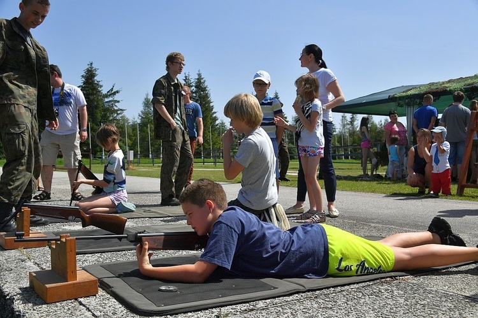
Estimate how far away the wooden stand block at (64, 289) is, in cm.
258.6
